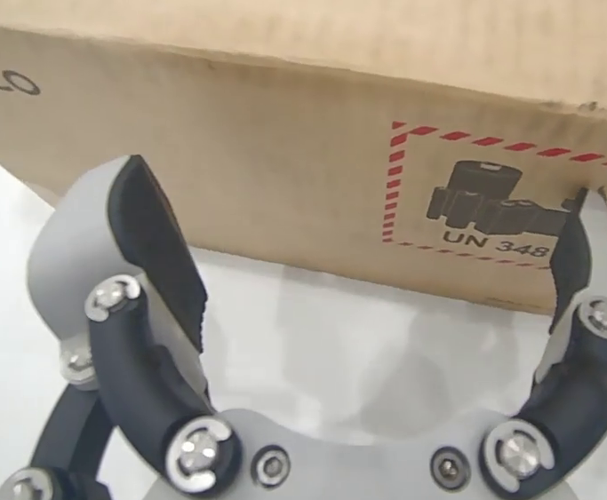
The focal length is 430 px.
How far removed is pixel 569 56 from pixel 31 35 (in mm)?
136

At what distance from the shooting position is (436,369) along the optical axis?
21.8cm

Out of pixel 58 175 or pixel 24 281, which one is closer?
pixel 58 175

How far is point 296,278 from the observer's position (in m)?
0.245

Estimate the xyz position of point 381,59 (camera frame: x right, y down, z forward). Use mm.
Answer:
(17, -42, 89)

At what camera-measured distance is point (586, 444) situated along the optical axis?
66 millimetres

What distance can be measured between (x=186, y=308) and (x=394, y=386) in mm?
142

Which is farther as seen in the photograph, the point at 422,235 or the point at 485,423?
the point at 422,235

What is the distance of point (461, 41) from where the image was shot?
0.287ft

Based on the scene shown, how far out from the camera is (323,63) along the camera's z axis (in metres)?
0.091

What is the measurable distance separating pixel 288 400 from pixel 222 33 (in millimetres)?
177

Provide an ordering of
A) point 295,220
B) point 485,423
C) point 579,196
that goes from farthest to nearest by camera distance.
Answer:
point 295,220 > point 579,196 > point 485,423

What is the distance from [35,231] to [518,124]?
0.938ft

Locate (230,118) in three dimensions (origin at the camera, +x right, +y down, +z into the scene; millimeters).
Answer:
(-21, -38, 121)

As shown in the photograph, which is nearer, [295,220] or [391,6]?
[391,6]

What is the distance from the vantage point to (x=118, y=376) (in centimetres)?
7.8

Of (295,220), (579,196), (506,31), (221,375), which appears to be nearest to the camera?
(506,31)

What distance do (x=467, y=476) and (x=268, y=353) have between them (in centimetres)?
17.7

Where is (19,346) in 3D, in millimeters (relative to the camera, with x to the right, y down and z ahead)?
(-151, 50, 254)

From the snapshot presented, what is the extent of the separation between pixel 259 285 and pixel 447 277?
102mm

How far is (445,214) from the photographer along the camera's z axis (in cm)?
14.2

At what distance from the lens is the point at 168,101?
121 millimetres

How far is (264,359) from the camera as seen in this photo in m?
0.232
